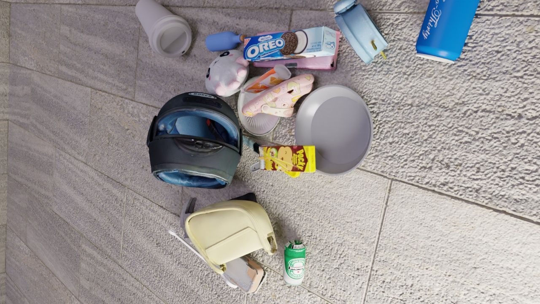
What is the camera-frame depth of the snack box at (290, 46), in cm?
88.8
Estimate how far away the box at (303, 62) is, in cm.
93.3
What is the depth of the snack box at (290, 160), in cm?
91.3
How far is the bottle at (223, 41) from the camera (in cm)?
106.3
